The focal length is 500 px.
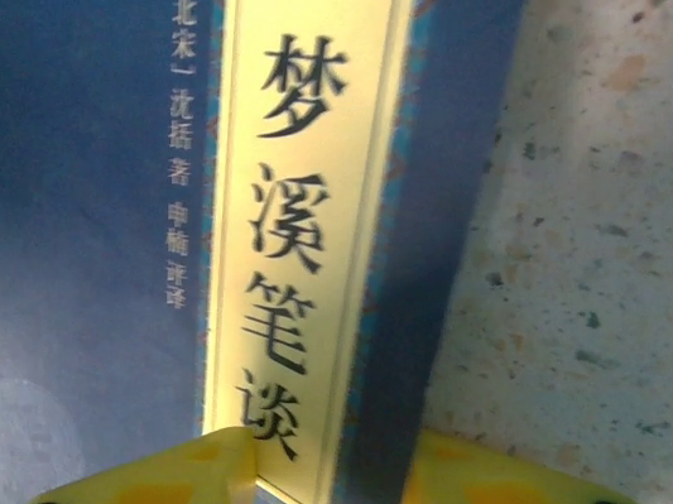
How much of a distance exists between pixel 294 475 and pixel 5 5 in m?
0.105

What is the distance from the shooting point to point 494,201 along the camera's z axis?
0.074 metres

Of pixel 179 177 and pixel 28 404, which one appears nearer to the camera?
pixel 179 177

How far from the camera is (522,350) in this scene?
7.8cm

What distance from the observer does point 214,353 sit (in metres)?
0.092

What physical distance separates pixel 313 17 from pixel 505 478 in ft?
0.231

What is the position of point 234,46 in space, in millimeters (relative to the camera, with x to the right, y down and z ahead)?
(-16, -31, 76)

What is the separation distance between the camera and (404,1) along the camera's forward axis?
0.207 feet

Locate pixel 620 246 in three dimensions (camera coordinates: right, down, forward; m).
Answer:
(0.039, -0.001, 0.069)

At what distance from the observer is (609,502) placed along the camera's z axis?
0.207 feet

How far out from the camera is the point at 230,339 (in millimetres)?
89

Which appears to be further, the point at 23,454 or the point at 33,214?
the point at 23,454

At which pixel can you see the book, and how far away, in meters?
(62, 211), 0.100 meters

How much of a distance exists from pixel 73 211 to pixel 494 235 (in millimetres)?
81

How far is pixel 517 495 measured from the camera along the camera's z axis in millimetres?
69

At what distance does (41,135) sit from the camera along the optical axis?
9.7 centimetres

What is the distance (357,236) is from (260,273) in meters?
0.019

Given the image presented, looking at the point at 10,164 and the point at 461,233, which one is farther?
the point at 10,164
